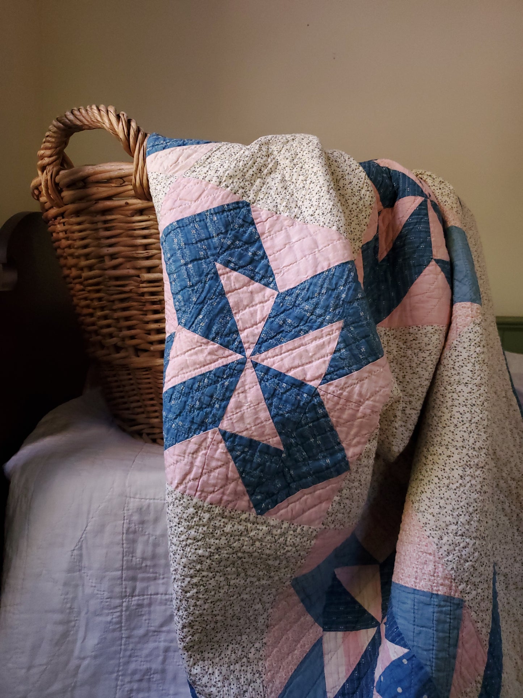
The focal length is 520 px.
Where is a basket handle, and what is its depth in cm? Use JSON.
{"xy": [89, 123], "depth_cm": 67.3}
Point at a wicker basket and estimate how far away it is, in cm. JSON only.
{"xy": [109, 262], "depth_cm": 67.0}
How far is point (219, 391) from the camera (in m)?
0.523
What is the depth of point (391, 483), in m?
0.706
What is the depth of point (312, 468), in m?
0.527
